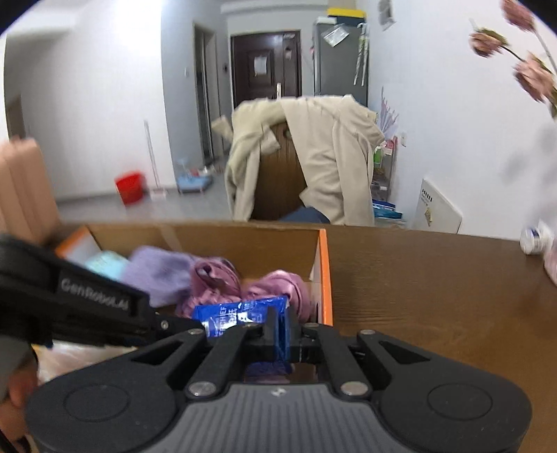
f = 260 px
Q: Is the point at (305, 307) nearer to the camera than the point at (460, 92), or the other way round?
A: point at (305, 307)
Q: Is the point at (411, 85) nearer to the camera than the point at (446, 63), or the other way round?
A: point at (446, 63)
Q: Is the point at (377, 298) nearer to the camera than the point at (269, 432), or the other way round?
A: point at (269, 432)
Q: Could you estimate how far the point at (353, 360) is from the camera (cm)? Digits only.
A: 7.0
Q: how far apart the point at (353, 360) and the point at (460, 92)
(Unit: cm) Digits only.
A: 108.5
